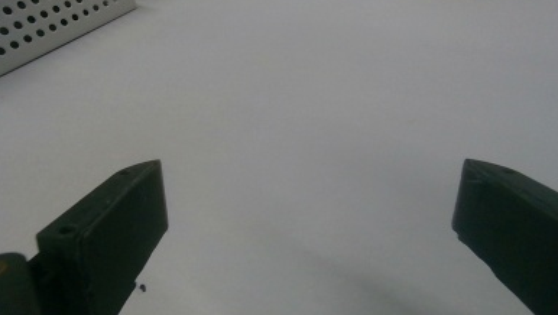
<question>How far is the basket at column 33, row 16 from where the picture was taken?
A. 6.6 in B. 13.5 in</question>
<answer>B. 13.5 in</answer>
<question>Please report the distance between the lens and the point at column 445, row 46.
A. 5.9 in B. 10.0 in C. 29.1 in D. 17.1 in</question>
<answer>B. 10.0 in</answer>
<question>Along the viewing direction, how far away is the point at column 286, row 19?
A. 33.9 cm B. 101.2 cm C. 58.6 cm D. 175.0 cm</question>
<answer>A. 33.9 cm</answer>
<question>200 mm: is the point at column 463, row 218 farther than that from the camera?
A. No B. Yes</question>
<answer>A. No</answer>
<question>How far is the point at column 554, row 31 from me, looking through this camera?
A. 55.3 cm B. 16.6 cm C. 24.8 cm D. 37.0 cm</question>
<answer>C. 24.8 cm</answer>
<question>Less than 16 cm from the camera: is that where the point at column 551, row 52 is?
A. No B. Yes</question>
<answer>A. No</answer>
